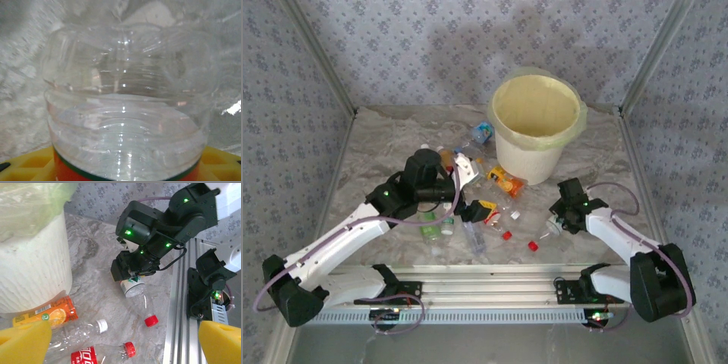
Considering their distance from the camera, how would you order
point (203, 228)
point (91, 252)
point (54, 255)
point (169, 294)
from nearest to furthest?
point (203, 228) < point (54, 255) < point (169, 294) < point (91, 252)

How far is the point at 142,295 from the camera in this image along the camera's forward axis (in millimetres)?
438

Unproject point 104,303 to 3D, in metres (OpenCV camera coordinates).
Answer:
(-0.049, 0.085, 0.417)

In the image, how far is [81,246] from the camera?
561 millimetres

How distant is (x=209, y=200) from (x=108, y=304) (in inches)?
12.85

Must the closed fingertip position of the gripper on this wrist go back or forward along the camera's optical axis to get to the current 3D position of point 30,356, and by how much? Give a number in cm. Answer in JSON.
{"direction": "back", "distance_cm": 1.8}

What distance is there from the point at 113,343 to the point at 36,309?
0.635 ft

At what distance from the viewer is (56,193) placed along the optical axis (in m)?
0.209

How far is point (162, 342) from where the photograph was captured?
36.6 centimetres

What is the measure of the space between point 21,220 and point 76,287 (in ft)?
0.915

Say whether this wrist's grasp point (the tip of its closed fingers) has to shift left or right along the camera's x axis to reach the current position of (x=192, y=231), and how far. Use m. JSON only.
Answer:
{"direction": "right", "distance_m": 0.119}

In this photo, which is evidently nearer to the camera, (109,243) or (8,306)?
(8,306)

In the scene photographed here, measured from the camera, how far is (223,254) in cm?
34.6

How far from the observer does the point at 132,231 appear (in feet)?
0.878

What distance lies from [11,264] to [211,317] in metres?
0.481

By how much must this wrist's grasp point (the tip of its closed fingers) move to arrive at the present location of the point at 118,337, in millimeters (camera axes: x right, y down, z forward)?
(-11, 122, 269)

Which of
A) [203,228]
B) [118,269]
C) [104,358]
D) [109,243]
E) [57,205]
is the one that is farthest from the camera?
[109,243]

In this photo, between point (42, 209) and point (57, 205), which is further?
point (57, 205)

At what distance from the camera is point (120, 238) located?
40.5cm

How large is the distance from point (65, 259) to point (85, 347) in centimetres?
20.7

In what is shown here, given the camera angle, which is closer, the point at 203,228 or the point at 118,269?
the point at 203,228

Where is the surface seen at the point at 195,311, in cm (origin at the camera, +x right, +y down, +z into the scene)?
(21.0, 10.9, 42.0)

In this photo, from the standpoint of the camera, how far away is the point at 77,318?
0.349 m

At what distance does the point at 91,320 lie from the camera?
38.0 cm

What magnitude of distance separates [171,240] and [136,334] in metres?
0.243

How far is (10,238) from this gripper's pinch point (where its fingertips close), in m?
0.197

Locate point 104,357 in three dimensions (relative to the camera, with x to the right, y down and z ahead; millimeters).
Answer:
(-37, 174, 307)
